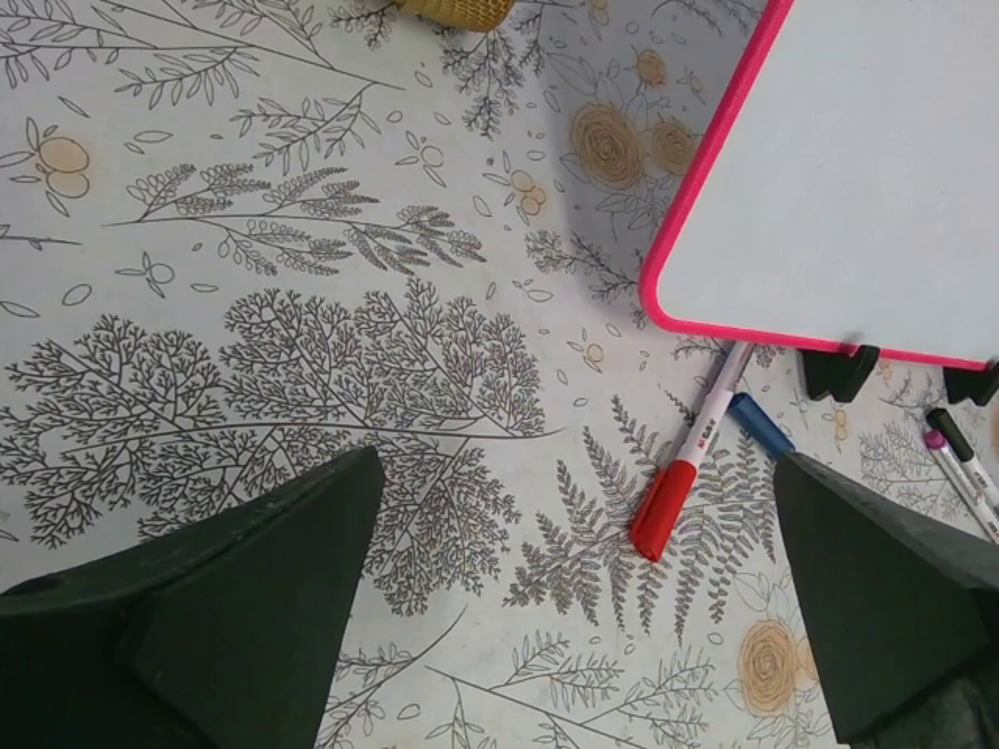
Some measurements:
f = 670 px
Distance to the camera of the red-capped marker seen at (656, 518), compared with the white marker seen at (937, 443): closer.
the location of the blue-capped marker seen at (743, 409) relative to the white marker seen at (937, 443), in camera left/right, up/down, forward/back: 13.9 centimeters left, 2.5 centimeters up and 9.7 centimeters back
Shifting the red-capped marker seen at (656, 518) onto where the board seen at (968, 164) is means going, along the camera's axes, 13.6 centimeters right, 14.5 centimeters up and 2.4 centimeters forward.
